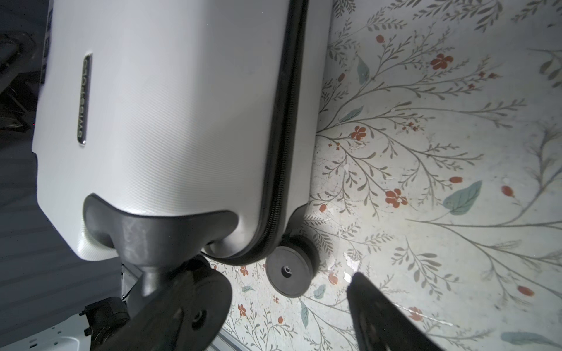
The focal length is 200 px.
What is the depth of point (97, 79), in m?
0.113
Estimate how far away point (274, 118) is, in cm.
13.8
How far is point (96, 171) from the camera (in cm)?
10.8
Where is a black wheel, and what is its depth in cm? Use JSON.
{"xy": [293, 261], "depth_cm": 22.3}
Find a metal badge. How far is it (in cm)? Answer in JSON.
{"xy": [86, 66], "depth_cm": 12.4}
